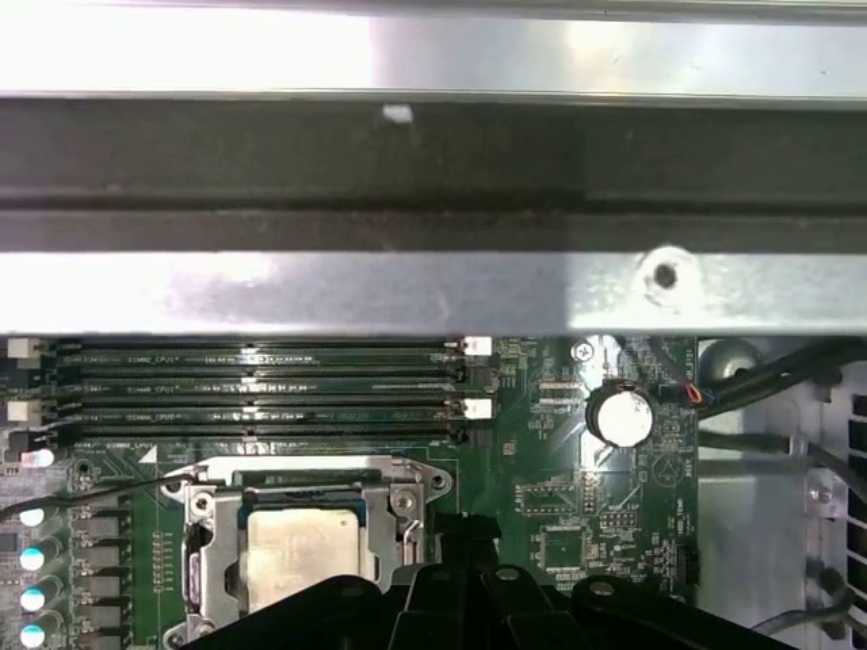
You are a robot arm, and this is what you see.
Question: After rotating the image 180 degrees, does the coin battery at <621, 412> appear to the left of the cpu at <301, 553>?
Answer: Yes.

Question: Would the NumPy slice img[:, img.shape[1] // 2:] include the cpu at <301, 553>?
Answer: No.

